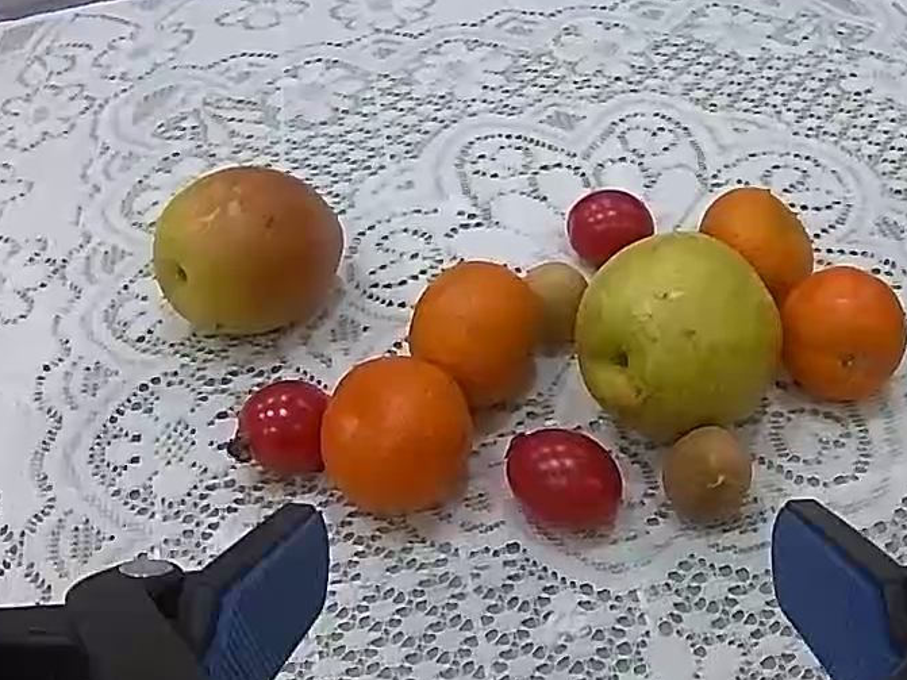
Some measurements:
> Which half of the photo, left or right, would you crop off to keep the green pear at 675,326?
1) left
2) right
1
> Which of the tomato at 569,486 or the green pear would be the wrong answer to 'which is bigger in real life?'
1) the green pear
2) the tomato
2
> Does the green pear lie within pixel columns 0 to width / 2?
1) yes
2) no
2
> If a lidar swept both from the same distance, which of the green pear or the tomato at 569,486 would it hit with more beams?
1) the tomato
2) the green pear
2
